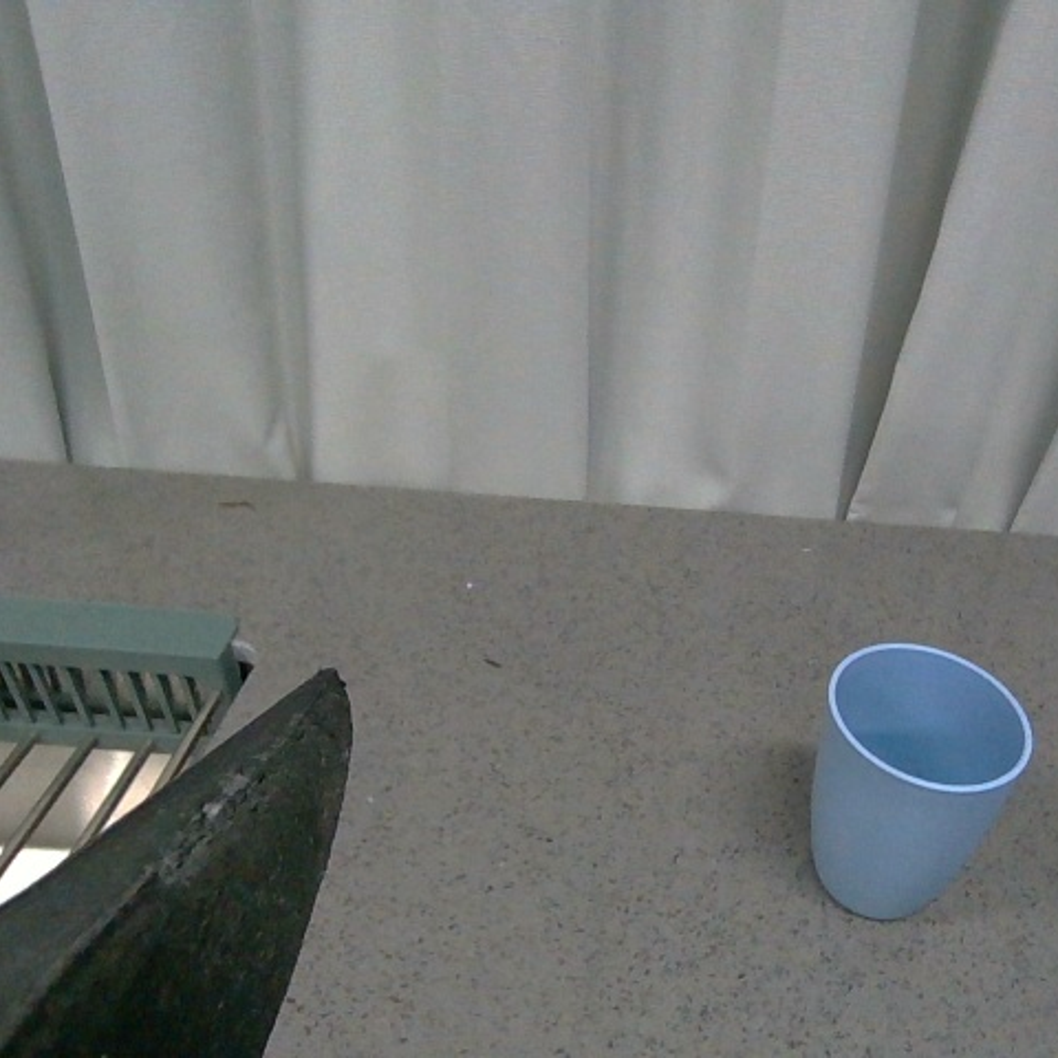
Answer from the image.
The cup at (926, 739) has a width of 7.2 centimeters.
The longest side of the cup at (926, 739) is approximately 11.6 centimeters.
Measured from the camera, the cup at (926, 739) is 39.3 centimeters away.
